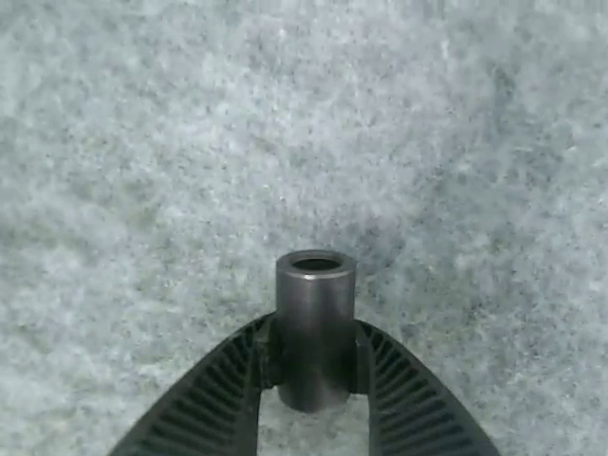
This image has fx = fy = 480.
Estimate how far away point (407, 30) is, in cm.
14.4
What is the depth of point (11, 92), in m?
0.13
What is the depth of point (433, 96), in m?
0.14
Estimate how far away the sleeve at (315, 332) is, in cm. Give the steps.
Real span ≈ 4.0 cm
Endpoints: (315, 250), (315, 412)
Span in the image = 412 - 250 = 162 px
Distance from the camera = focal length * real span / span in the image = 480 * 4.0 / 162 = 11.9 cm
